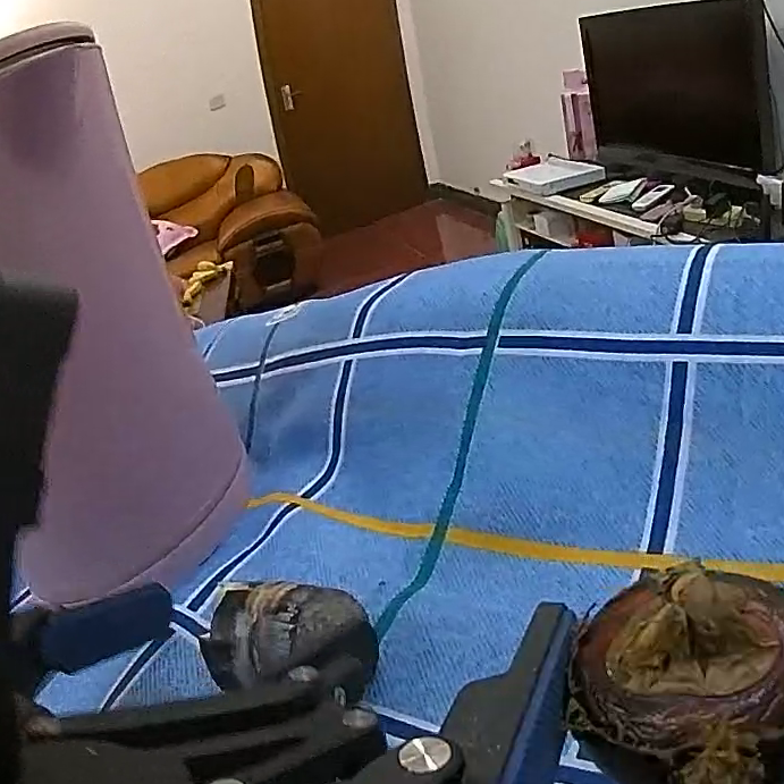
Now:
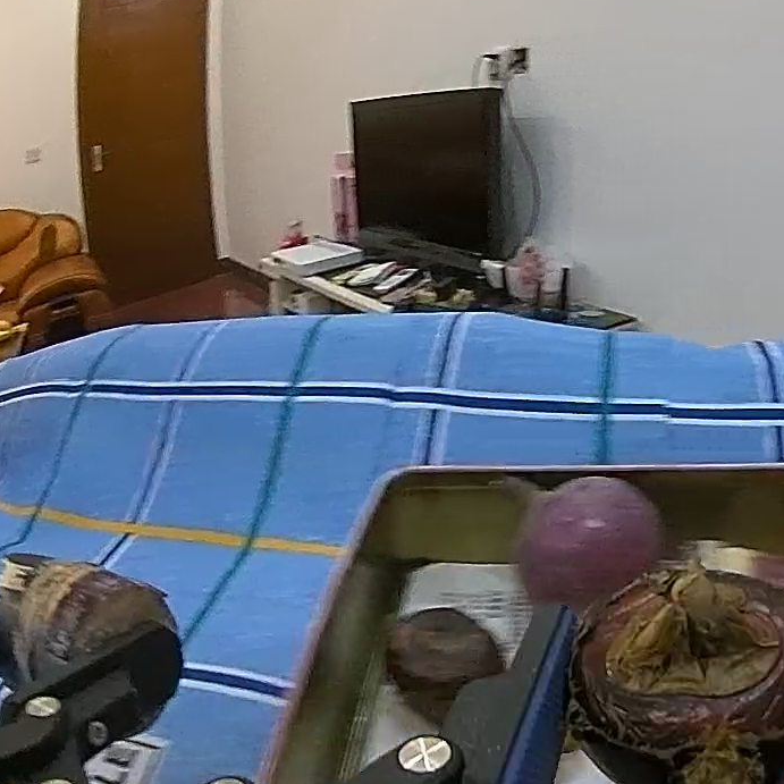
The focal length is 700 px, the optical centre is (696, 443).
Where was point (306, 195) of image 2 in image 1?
[528, 119]
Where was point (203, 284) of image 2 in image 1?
[414, 211]
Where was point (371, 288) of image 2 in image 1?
[627, 206]
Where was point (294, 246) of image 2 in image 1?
[525, 166]
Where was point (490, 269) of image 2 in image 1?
[767, 184]
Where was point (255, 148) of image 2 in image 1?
[462, 75]
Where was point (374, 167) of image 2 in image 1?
[613, 83]
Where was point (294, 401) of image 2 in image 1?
out of view
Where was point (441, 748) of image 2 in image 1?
on the gripper
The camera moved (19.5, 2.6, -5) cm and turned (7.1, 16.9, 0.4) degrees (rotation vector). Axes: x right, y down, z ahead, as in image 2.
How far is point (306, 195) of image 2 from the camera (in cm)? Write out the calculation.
Same point in image 1: (528, 119)
Lens distortion: too large to triangulate
Estimated depth: about 255.7 cm
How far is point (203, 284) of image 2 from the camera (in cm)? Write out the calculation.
Same point in image 1: (414, 211)
Lens distortion: too large to triangulate
Estimated depth: about 344.7 cm
